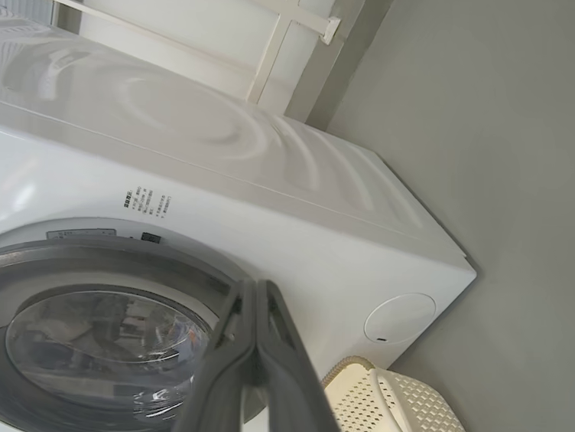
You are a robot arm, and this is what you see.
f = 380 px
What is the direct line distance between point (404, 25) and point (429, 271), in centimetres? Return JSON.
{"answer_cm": 61.7}

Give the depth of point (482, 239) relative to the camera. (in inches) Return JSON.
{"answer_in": 21.1}

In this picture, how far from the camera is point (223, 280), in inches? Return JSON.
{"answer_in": 14.9}

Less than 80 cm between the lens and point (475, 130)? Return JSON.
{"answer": true}

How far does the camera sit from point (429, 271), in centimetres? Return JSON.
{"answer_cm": 47.8}

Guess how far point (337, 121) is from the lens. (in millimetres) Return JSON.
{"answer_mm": 1026}

